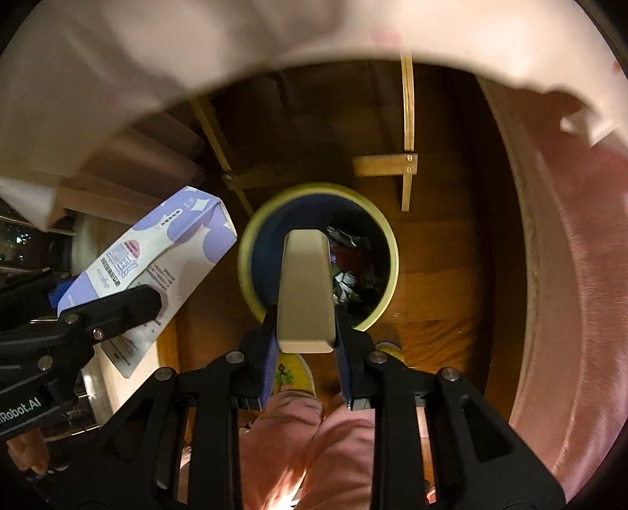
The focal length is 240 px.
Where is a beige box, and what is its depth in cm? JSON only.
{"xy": [306, 286], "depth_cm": 11.7}
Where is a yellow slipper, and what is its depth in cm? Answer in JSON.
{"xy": [294, 373], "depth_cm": 53.1}
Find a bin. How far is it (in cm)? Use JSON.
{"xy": [393, 255], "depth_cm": 33.8}
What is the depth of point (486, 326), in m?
0.463
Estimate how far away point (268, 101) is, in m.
0.722
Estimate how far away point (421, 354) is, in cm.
50.2
